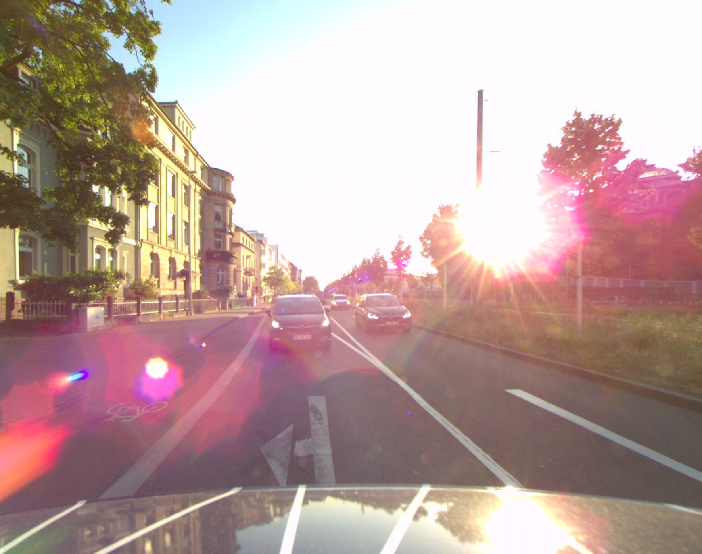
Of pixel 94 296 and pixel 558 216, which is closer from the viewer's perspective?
pixel 558 216

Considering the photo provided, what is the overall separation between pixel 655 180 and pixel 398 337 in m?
94.6

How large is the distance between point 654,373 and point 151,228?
2916cm

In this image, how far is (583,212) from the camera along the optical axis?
10.3 metres

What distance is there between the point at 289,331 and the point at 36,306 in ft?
33.5

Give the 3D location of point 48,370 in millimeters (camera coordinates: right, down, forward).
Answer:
(-6742, 2057, 7194)

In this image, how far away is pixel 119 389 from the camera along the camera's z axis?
6280 millimetres

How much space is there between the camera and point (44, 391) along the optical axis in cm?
568

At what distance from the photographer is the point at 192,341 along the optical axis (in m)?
13.0

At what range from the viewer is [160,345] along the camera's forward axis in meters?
11.7

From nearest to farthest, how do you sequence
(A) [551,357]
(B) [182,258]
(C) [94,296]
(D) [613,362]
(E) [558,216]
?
1. (D) [613,362]
2. (A) [551,357]
3. (E) [558,216]
4. (C) [94,296]
5. (B) [182,258]

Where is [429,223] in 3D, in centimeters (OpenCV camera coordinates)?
(392, -274, 2032)

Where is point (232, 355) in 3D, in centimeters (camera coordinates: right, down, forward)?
(-351, 229, 1024)

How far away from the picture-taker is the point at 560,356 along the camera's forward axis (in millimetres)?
8971

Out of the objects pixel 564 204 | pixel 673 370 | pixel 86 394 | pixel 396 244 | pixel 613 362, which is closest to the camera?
pixel 86 394

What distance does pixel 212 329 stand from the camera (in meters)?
16.6

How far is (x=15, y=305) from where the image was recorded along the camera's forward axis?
39.3 feet

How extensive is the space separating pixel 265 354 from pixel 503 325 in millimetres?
9127

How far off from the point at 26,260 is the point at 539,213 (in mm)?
19930

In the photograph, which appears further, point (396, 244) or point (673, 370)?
point (396, 244)

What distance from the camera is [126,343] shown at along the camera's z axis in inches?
448

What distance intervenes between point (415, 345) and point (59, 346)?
36.5ft

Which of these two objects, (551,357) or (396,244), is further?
(396,244)
